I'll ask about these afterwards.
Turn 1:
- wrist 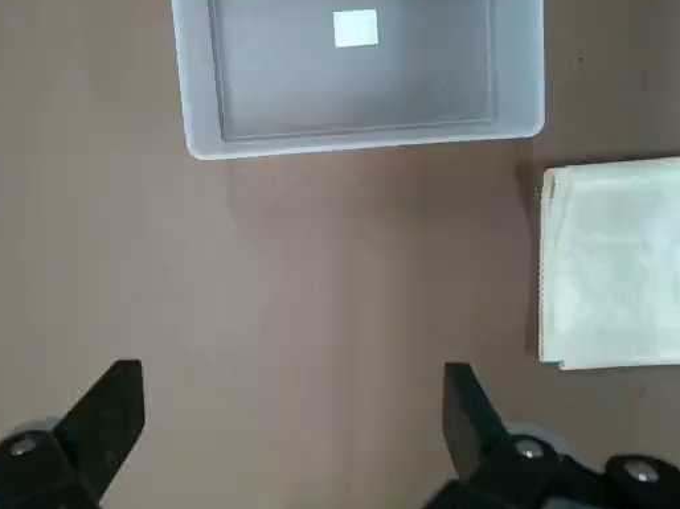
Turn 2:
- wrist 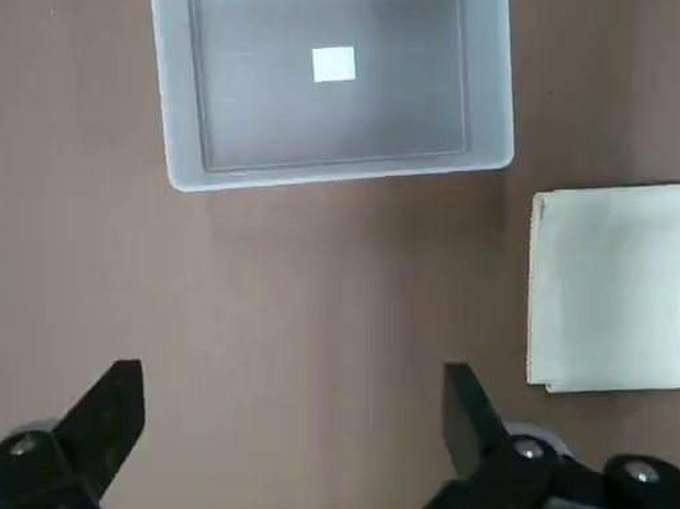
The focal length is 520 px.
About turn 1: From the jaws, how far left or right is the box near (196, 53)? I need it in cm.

The lateral offset of the box near (196, 53) from the gripper fingertips is 11.9 cm to the left.

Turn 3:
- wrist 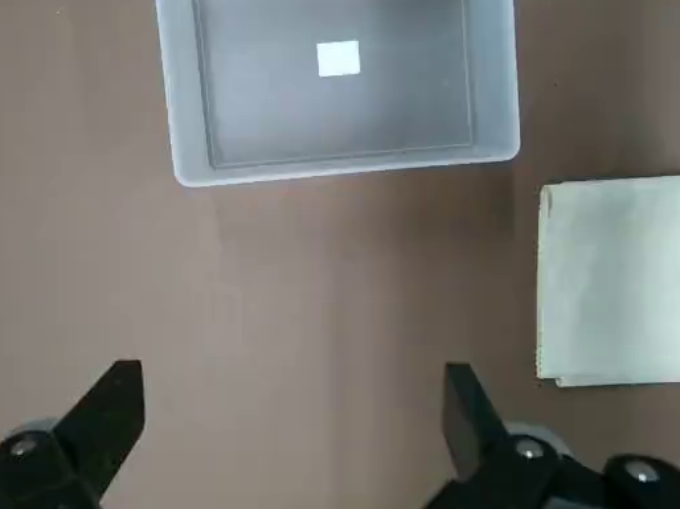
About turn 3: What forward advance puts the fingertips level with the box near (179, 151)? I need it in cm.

The axial distance from the jaws to the box near (179, 151) is 33.5 cm.

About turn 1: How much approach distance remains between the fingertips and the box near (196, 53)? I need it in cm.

For the fingertips to be even with the box near (196, 53), the arm must advance 35.2 cm.

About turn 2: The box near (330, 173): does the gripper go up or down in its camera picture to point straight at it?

Seen from the hand camera, aiming at the box near (330, 173) calls for a shift up.

